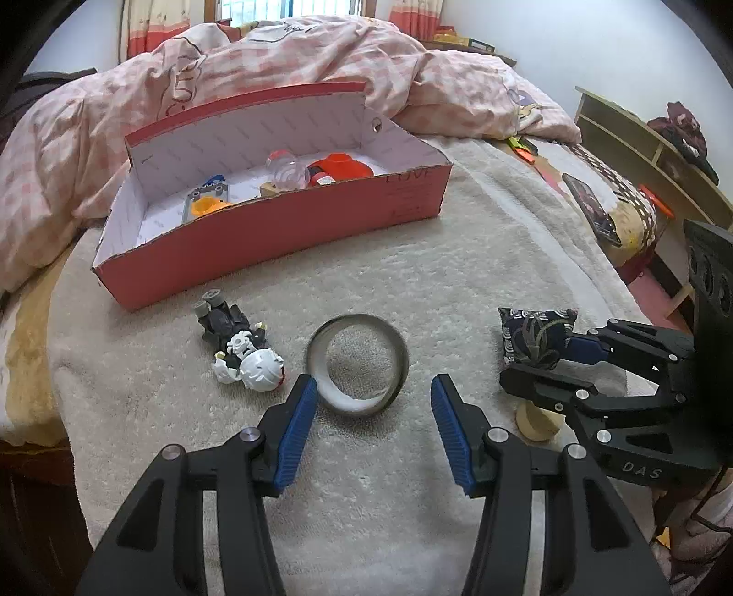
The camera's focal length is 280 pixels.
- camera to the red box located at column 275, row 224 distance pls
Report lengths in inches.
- 6.7 in.
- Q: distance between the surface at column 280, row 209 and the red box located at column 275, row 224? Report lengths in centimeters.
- 1.2 cm.
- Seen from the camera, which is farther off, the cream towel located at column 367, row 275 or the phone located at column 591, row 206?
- The phone.
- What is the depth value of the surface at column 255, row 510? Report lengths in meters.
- 0.050 m.
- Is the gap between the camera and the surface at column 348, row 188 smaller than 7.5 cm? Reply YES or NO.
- NO.
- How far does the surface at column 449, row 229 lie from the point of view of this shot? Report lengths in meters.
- 0.234 m.
